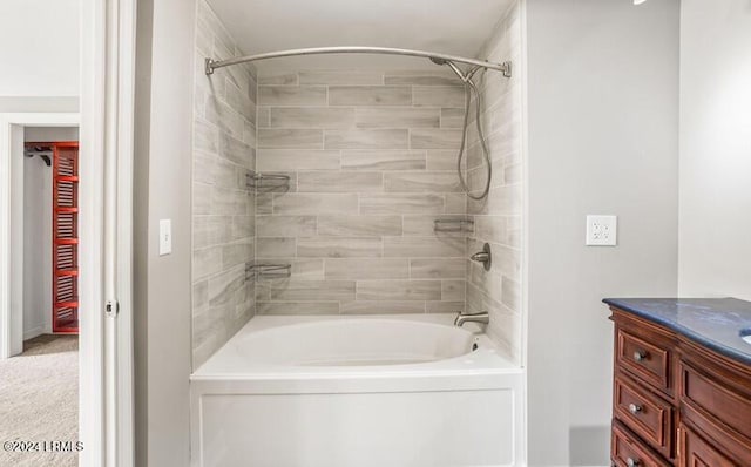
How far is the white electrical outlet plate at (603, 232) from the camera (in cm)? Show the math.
Edges: (585, 230), (617, 230)
Real size ≈ 14.3 cm
Apparent size = 617 - 585 = 32 px
Focal length ≈ 400 px
Distance from the camera = focal length × real size / apparent size = 400 × 14.3 / 32 = 178.8 cm
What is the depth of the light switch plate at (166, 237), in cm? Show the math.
Edges: (165, 219), (165, 255)
Real size ≈ 13.4 cm
Apparent size = 255 - 219 = 36 px
Distance from the camera = focal length × real size / apparent size = 400 × 13.4 / 36 = 148.9 cm
